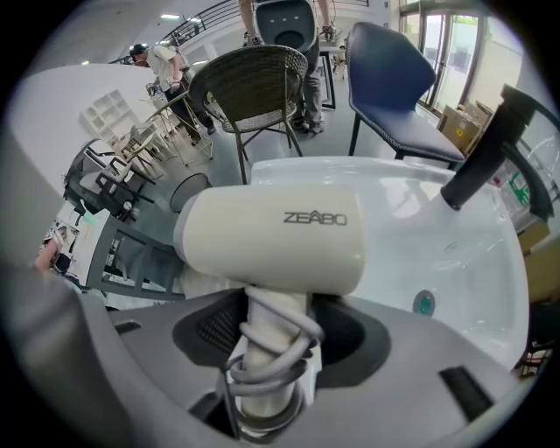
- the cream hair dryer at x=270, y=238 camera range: 6.2 centimeters
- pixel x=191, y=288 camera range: 78.9 centimeters
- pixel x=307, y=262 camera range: 6.0 centimeters
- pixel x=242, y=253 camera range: 6.6 centimeters
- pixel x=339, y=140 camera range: 103.7 centimeters
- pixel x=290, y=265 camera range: 6.2 centimeters
